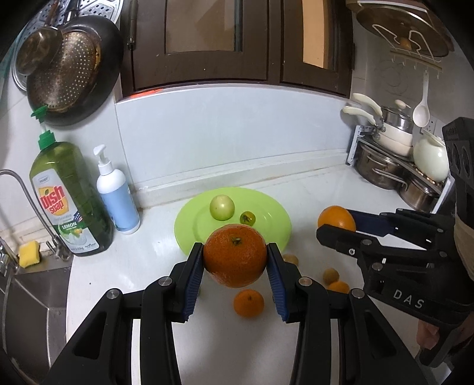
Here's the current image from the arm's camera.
How wide is the pale green round fruit at x=221, y=207, so I know how far to open the claw?
[1] 35 mm [2] 49 mm
2

How much distance separates the camera from the green plate?
[1] 351 mm [2] 93 mm [3] 682 mm [4] 181 mm
1

dist the green plate at x=195, y=224 to the smoother orange at x=334, y=215?
[1] 483 mm [2] 864 mm [3] 271 mm [4] 151 mm
3

